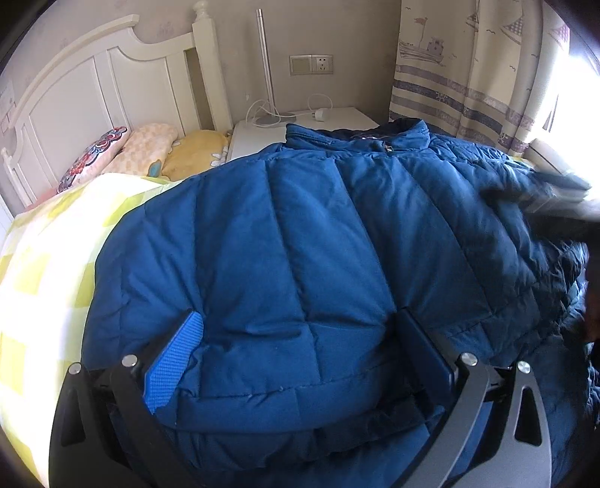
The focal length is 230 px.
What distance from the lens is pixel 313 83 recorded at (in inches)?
30.71

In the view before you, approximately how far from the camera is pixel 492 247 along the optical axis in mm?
105

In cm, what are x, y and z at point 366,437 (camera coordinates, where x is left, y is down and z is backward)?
(-2.7, 7.7, -6.7)

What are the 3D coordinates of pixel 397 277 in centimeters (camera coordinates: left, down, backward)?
(-5.0, 1.5, -10.8)

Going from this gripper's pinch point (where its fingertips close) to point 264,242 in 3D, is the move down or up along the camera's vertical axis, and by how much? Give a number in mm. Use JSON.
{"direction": "up", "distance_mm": 37}

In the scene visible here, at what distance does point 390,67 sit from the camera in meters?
0.740

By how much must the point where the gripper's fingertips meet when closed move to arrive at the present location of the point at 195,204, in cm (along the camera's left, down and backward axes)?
(6.7, -6.3, -0.7)

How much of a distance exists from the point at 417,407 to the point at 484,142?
2.288 feet

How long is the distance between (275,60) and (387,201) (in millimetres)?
905

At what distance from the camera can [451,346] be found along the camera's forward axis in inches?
2.65

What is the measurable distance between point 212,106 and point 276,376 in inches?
37.39

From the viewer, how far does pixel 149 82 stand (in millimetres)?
583

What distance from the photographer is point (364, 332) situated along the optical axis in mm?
95

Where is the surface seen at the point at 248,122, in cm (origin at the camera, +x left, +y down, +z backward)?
(19.8, -49.0, -80.0)

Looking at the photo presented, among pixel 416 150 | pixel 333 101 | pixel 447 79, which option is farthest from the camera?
pixel 333 101

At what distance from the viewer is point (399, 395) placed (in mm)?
78

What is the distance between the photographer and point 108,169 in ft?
1.645

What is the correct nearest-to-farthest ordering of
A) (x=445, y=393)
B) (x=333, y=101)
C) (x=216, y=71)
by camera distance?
(x=445, y=393), (x=216, y=71), (x=333, y=101)

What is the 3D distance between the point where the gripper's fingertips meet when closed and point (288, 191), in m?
0.067

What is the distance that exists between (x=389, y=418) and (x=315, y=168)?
0.147 meters

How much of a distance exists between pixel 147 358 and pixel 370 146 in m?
0.261

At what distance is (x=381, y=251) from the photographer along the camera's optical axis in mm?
116

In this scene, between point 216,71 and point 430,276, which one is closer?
point 430,276

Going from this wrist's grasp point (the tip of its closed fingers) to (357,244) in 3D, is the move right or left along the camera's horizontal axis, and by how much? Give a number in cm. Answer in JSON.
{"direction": "right", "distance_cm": 3.1}

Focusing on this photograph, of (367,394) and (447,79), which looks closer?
(367,394)

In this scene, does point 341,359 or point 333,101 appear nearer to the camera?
point 341,359
